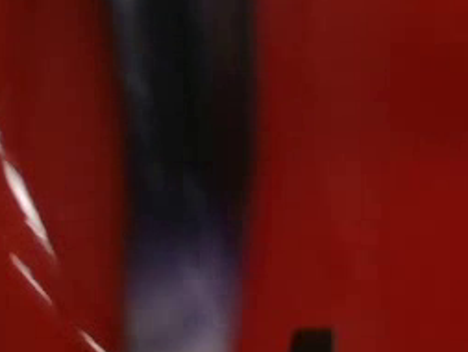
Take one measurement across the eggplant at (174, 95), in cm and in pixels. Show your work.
Physical size ≈ 3.5 cm
Endpoints: (125, 99), (252, 90)
Apparent size = √((252 − 125)² + (99 − 90)²) = 127 px
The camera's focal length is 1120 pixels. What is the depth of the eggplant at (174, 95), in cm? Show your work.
Distance = focal length × physical size / apparent size = 1120 × 3.5 / 127 = 30.9 cm
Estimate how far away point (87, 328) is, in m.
0.336
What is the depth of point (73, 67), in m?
0.341
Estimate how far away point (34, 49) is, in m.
0.343
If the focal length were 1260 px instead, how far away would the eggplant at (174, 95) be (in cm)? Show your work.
Distance = focal length × physical size / apparent size = 1260 × 3.5 / 127 = 34.7 cm
